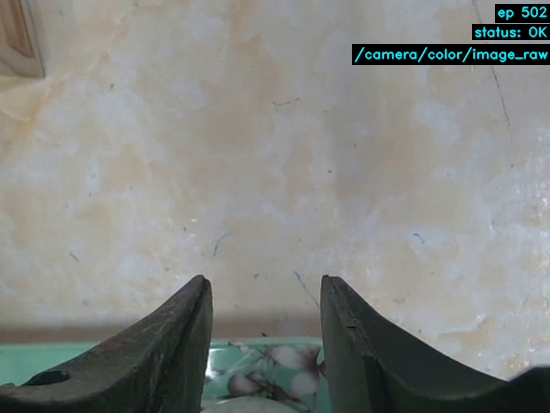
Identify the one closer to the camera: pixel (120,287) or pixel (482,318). Pixel (482,318), I think.
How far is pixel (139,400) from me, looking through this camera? I'd estimate 6.9 cm.
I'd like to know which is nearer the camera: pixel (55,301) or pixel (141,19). The nearer one is pixel (141,19).
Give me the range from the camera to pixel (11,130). About 30.4 cm from the camera.
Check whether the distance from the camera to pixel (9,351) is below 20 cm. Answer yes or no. No.
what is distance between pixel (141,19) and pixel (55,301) Roughly 18.8 cm in a straight line.
